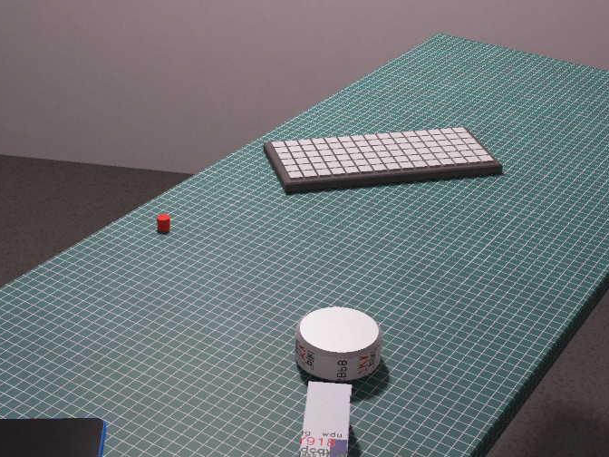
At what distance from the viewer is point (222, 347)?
1.051m

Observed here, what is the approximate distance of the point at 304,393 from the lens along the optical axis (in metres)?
0.991

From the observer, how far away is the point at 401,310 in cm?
112.0

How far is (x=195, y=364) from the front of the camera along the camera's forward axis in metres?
1.025

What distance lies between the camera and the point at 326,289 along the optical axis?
1151 millimetres

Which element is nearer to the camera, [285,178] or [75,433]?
[75,433]

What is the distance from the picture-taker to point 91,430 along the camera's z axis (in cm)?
92.4

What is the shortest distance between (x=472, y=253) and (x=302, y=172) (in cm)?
26.3

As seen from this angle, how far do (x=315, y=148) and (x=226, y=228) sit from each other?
235 mm

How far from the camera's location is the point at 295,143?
144.2cm

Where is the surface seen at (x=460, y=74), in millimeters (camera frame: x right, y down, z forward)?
(259, -255, 1742)

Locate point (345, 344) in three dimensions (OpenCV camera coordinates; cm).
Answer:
(3.9, 11.0, 100.3)

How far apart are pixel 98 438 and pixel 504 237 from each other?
0.575m

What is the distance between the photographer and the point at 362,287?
3.795 feet

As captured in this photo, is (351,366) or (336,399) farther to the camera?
(351,366)

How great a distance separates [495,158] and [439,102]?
0.760 feet

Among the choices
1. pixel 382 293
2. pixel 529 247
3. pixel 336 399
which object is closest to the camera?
pixel 336 399
